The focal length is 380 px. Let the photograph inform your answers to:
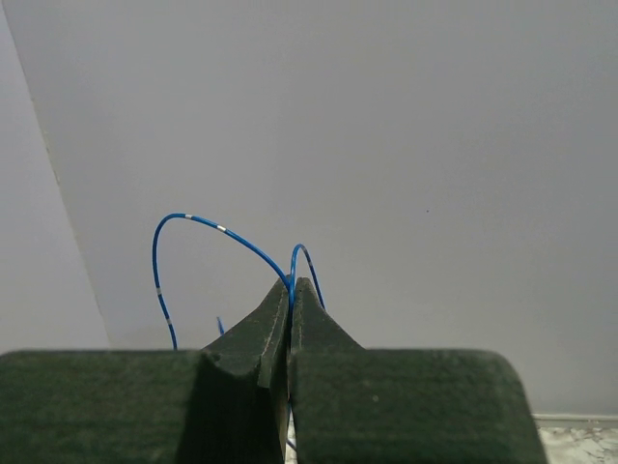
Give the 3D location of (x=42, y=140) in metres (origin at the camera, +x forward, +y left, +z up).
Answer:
(0.534, 0.386, 0.137)

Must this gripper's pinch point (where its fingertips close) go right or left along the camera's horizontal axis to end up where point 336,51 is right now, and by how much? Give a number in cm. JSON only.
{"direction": "right", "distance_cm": 3.8}

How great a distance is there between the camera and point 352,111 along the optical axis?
20.33 inches

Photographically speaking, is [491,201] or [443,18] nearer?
[443,18]

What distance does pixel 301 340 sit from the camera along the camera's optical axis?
3.28 inches

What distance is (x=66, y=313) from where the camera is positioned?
1.951 ft

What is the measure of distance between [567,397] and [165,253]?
90.0cm

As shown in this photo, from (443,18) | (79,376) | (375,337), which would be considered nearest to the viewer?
(79,376)

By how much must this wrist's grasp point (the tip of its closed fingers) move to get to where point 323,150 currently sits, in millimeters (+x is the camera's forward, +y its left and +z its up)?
(395, -22, 143)

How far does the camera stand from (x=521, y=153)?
543 mm

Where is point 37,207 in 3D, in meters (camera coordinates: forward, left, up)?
(0.527, 0.387, 0.041)

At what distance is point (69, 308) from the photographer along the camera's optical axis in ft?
1.97

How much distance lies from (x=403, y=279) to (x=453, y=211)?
5.85 inches

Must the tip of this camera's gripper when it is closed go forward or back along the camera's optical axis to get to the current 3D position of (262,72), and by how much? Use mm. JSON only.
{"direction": "forward", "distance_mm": 344}

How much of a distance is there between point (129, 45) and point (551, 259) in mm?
723

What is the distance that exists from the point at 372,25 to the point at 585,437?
922 millimetres

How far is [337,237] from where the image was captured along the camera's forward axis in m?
0.62

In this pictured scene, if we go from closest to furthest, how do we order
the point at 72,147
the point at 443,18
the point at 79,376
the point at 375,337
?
the point at 79,376, the point at 443,18, the point at 72,147, the point at 375,337

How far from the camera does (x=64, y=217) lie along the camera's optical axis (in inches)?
23.03

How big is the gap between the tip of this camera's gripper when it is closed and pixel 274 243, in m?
0.48

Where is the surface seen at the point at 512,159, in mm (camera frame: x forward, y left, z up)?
(547, -291, 113)

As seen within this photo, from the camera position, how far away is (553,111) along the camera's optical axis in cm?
51.2

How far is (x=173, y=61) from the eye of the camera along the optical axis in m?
0.49

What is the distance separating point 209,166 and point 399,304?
1.332ft

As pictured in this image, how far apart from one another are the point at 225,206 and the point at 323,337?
530mm

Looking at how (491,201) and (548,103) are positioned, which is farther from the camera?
(491,201)

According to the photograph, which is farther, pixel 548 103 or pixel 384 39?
pixel 548 103
